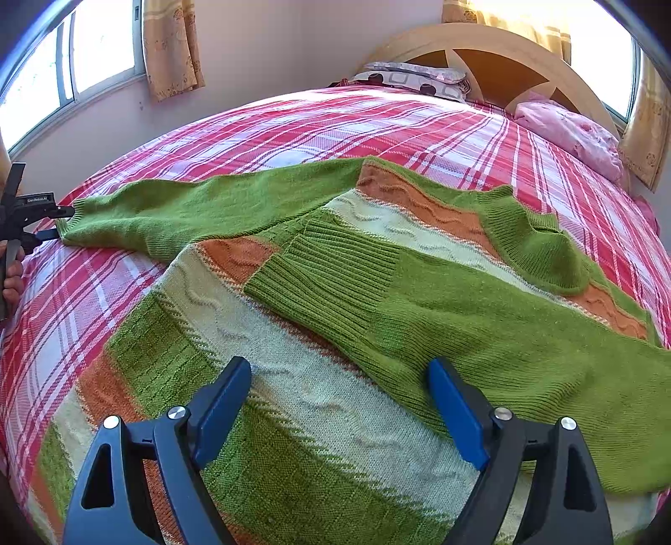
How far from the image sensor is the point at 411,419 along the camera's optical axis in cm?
10.1

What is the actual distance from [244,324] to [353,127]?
14.79 inches

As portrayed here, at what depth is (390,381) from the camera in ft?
0.358

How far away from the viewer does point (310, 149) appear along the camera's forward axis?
29.3 cm

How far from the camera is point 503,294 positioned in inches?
5.33

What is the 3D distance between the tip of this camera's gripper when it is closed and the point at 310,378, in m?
0.021

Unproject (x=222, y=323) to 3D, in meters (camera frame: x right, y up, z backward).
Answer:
(-0.062, -0.019, -0.128)

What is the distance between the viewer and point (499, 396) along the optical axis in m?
0.099

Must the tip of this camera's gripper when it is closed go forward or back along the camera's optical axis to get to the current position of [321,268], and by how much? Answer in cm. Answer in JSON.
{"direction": "forward", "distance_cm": 2.2}

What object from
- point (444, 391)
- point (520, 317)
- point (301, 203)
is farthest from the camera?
point (301, 203)

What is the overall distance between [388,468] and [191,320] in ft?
0.409

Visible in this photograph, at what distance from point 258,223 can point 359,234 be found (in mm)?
76

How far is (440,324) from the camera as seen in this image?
125mm

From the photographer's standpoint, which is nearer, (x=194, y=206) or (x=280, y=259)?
(x=280, y=259)

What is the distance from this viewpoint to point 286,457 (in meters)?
0.090

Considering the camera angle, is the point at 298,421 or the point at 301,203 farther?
the point at 301,203

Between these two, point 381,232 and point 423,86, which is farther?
point 423,86

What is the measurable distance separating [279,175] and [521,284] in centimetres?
23.1

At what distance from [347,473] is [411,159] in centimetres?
31.3

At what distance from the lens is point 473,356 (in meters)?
0.116

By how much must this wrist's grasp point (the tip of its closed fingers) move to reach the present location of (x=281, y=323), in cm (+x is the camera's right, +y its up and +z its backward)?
(-3.1, 1.8, -0.4)

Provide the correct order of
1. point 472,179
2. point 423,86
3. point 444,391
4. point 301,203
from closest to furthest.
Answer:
point 444,391 → point 301,203 → point 472,179 → point 423,86

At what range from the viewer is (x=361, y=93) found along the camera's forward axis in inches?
29.57

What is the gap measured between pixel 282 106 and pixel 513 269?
689mm

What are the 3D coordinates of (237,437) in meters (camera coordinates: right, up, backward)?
(-0.044, -0.065, -0.093)

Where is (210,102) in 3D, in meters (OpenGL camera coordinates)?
(-0.780, 1.142, -1.122)

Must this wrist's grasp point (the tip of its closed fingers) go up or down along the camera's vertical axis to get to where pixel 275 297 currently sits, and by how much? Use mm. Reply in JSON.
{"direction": "up", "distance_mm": 32}
